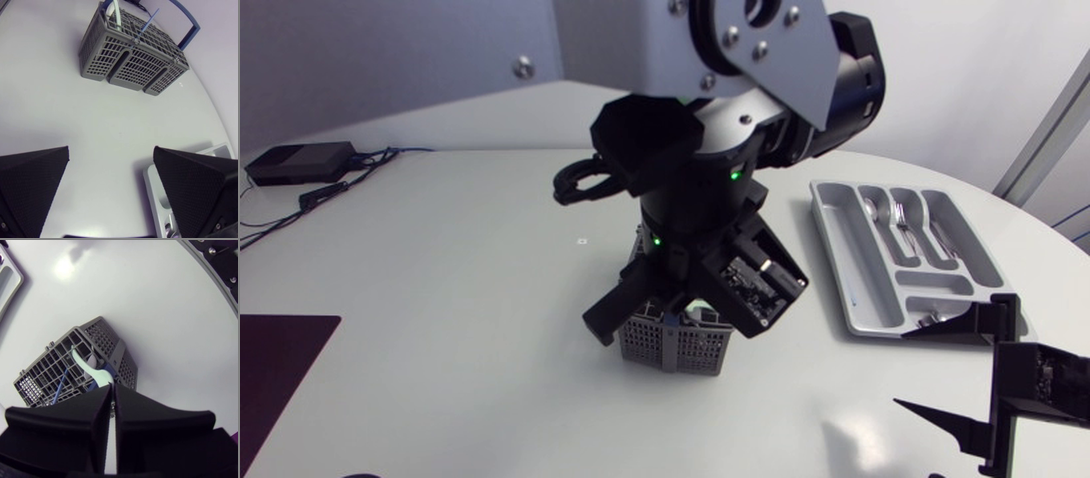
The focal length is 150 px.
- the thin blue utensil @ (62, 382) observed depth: 22 cm.
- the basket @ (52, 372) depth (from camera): 22 cm.
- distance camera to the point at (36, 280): 28 cm.
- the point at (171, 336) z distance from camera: 29 cm.
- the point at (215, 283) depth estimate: 22 cm.
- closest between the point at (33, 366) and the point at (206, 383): The point at (33, 366).
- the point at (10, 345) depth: 37 cm.
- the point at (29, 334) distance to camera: 34 cm.
